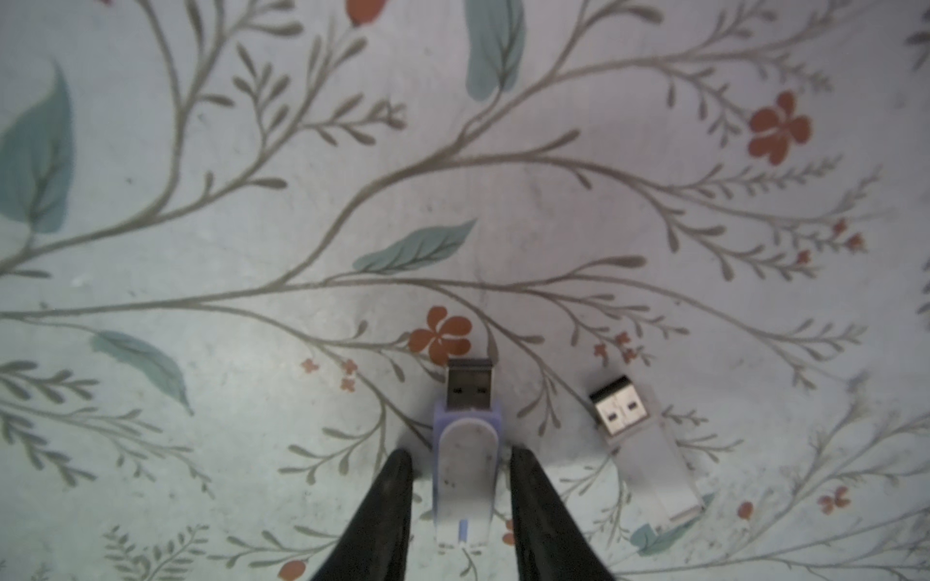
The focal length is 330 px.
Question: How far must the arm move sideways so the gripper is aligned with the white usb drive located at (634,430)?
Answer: 4.7 centimeters right.

